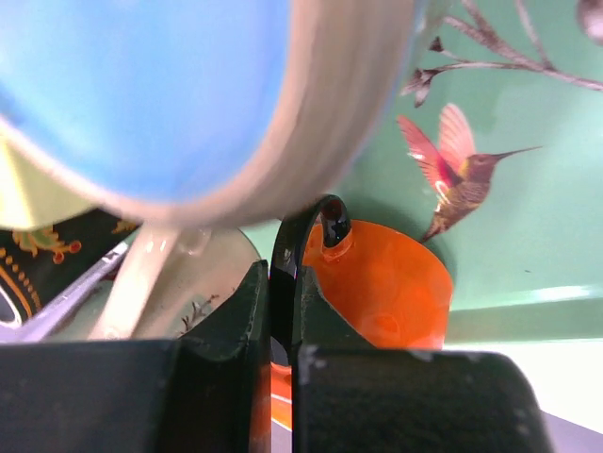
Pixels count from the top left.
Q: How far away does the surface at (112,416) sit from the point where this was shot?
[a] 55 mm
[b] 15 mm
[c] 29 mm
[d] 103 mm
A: [c] 29 mm
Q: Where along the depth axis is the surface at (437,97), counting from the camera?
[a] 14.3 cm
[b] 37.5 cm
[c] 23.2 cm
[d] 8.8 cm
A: [a] 14.3 cm
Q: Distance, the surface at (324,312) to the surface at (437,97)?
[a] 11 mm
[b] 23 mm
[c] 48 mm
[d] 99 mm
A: [d] 99 mm
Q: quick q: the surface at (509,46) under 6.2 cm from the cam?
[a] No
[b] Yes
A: [a] No
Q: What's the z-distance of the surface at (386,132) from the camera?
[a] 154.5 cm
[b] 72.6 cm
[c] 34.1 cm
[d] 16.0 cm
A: [d] 16.0 cm
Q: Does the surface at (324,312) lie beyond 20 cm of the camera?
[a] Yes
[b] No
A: [b] No
